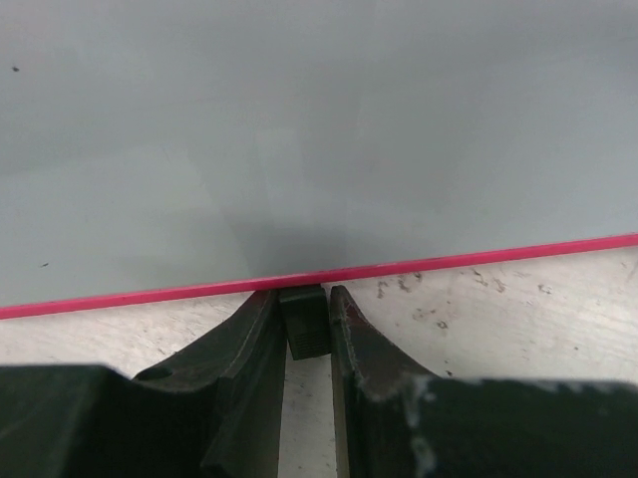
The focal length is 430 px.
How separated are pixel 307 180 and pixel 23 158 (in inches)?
4.13

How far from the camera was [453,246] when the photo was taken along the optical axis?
0.508ft

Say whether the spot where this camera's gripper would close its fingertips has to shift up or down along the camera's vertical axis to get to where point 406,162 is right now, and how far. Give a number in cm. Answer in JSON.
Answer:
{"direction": "up", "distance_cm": 4.6}

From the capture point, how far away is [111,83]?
0.520 feet

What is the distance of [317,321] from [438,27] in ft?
0.390

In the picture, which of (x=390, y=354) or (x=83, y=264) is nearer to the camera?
(x=390, y=354)

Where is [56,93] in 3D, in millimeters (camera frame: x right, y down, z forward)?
(-97, -54, 159)

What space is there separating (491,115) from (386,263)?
67 millimetres

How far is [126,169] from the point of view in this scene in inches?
6.20

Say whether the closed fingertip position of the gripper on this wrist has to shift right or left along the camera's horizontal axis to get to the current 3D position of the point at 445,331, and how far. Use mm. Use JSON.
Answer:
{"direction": "right", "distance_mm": 49}

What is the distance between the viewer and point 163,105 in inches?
6.23

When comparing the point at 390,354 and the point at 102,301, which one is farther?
the point at 102,301

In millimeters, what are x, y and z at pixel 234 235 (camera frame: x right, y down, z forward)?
(-30, -1, 155)

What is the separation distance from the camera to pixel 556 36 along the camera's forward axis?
158 mm

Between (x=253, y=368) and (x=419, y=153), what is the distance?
0.356ft

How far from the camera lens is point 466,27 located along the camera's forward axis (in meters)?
0.158

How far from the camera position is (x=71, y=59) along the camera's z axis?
15.9 centimetres

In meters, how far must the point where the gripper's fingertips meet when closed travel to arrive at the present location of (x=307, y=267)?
0.010

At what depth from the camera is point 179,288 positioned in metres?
0.152

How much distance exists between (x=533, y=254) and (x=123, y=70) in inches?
6.45

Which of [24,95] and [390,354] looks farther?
[24,95]

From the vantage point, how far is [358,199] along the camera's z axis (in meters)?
0.156

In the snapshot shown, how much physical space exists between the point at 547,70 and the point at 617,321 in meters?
0.095

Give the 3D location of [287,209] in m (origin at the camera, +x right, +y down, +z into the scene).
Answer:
(-0.011, -0.010, 0.156)

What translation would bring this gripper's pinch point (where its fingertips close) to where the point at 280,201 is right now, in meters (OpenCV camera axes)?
(-0.010, -0.032, 0.007)
